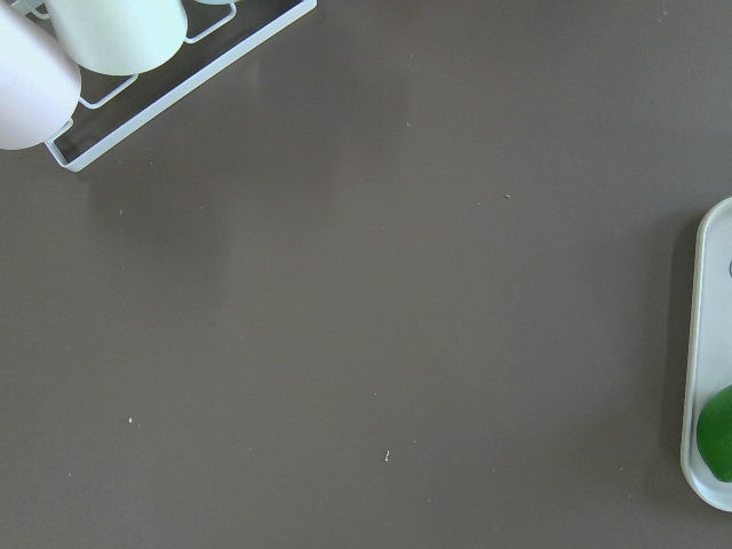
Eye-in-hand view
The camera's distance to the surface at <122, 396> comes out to 38 cm.
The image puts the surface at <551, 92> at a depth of 39 cm.
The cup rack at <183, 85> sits 39 cm from the camera.
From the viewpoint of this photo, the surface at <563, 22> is 40 cm away.
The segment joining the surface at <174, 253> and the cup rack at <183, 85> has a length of 12 cm.
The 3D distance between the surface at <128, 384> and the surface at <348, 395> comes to 16 cm.
